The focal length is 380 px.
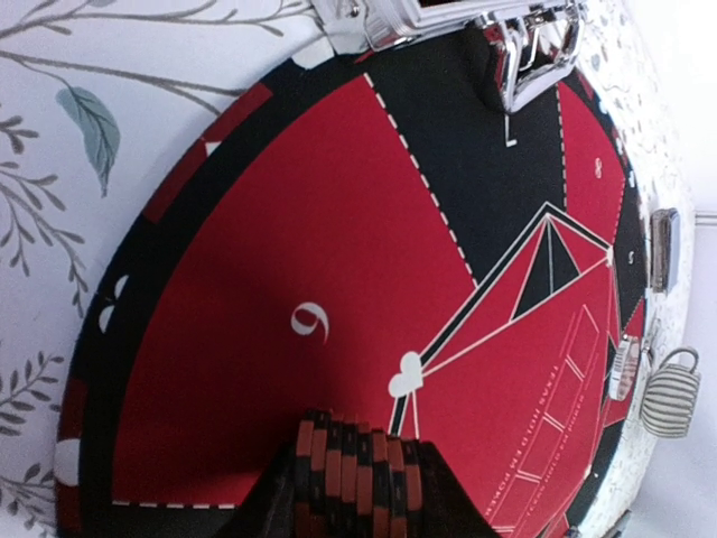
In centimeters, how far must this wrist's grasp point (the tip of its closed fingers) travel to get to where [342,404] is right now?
2.0

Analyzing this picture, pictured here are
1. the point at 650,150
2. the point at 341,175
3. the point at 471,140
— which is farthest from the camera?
the point at 650,150

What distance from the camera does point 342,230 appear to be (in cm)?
10.6

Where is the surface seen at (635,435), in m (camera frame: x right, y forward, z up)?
(0.399, 0.404, -0.244)

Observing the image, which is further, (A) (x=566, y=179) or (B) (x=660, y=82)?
(B) (x=660, y=82)

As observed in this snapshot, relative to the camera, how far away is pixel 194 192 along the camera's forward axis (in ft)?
0.27

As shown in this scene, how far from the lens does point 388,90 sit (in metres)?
0.11

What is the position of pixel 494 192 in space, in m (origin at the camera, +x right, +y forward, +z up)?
(0.056, 0.145, 0.029)

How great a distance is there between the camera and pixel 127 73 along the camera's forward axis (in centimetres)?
7.2

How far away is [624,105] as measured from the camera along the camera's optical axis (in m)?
0.27

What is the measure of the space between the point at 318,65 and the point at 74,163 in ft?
0.23

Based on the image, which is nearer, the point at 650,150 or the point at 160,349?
the point at 160,349

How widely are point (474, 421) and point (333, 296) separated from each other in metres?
0.09

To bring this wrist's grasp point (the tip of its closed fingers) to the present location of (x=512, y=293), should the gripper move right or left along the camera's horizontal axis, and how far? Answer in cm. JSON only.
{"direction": "right", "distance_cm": 6.8}

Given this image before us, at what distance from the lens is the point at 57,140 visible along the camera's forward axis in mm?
65

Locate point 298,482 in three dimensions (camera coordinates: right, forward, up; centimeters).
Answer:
(-1.2, 7.3, -4.7)

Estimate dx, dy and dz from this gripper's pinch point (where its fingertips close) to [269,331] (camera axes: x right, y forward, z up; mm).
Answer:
(-23, 3, 34)

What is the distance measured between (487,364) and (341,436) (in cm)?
9.0

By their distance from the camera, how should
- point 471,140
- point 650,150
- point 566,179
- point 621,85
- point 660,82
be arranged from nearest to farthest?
1. point 471,140
2. point 566,179
3. point 621,85
4. point 650,150
5. point 660,82

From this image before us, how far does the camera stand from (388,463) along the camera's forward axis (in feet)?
0.25

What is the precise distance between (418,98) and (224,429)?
11.8 centimetres

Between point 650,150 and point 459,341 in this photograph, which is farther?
point 650,150

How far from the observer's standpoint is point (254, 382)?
0.10m

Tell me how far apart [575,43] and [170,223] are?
0.695 ft

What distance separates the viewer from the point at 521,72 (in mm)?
152

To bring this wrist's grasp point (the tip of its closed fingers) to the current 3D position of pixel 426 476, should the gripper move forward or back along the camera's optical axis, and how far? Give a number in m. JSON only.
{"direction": "back", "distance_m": 0.021}
